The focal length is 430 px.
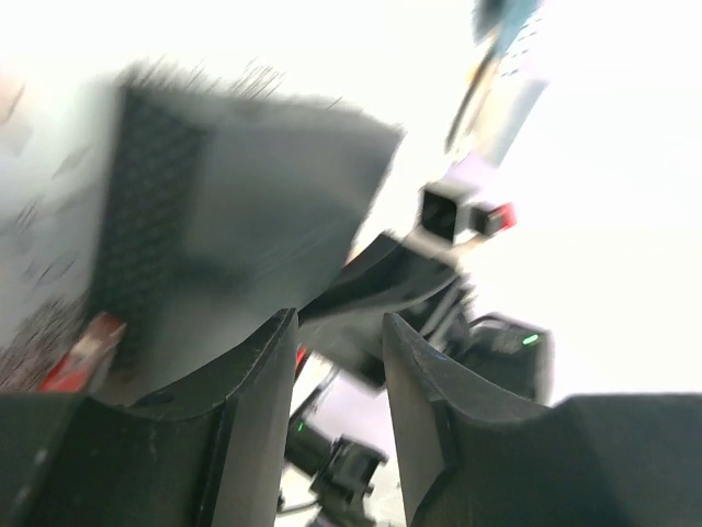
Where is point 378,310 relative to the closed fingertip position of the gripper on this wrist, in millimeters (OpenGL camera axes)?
(24, -8, -112)

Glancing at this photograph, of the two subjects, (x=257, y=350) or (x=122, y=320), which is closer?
(x=257, y=350)

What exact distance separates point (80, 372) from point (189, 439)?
99mm

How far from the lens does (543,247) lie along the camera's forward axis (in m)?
0.683

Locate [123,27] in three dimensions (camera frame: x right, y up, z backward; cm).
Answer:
(-4.4, 4.8, -8.5)

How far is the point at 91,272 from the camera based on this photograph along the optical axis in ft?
0.370

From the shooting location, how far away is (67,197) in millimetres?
94

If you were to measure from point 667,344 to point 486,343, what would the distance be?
1.645 feet

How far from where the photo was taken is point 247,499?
7.4 cm

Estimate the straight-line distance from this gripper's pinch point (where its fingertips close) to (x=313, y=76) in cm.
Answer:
9.2

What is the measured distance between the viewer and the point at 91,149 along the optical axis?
3.68 inches

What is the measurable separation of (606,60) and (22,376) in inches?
28.88

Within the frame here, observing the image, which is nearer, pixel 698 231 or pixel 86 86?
pixel 86 86

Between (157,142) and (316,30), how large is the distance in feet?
0.252

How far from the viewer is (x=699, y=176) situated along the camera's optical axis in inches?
23.00

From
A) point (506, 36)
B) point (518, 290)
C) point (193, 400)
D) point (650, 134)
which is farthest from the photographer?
point (518, 290)

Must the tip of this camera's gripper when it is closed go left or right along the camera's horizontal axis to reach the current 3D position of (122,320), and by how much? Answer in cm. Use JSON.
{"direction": "left", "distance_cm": 6.5}

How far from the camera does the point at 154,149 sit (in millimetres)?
104

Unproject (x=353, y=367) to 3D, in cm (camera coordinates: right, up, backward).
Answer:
(0.7, -6.3, -27.2)

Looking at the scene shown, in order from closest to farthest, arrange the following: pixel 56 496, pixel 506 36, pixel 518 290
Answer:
1. pixel 56 496
2. pixel 506 36
3. pixel 518 290

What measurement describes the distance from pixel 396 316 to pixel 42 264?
0.094 m

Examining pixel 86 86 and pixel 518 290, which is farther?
pixel 518 290

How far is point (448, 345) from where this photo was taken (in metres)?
0.326

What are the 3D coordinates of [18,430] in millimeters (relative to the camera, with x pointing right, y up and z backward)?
(-24, -12, -32)

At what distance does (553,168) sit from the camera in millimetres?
654

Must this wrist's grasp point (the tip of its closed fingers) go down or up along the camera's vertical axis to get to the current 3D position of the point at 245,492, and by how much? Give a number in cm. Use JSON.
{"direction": "down", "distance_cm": 2.0}

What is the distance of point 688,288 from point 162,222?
29.60 inches
